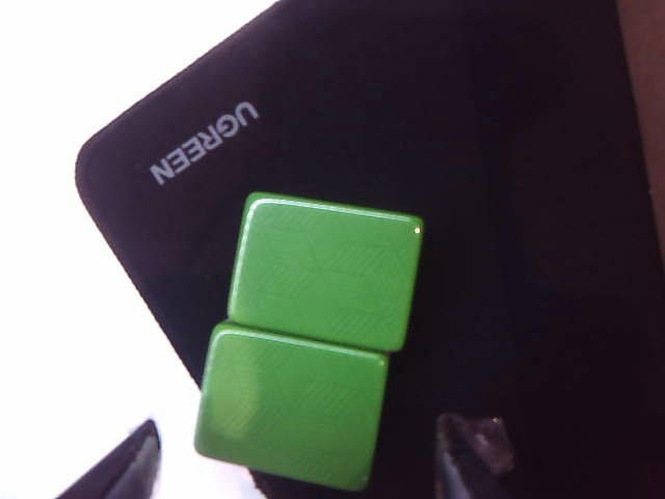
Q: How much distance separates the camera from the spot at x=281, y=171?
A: approx. 0.135 meters
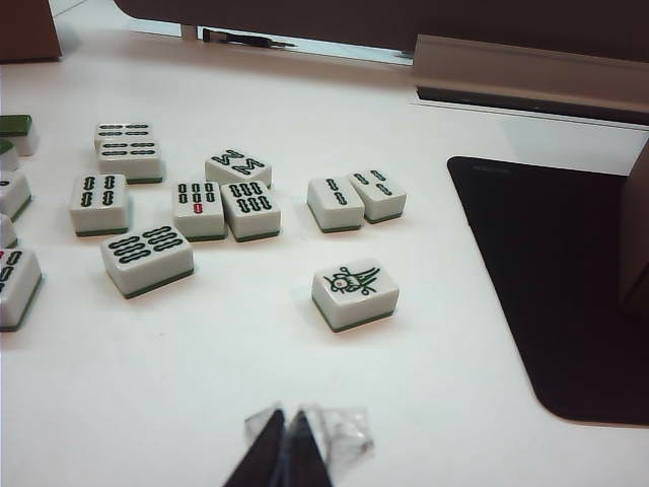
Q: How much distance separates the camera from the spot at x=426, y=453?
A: approx. 0.217 meters
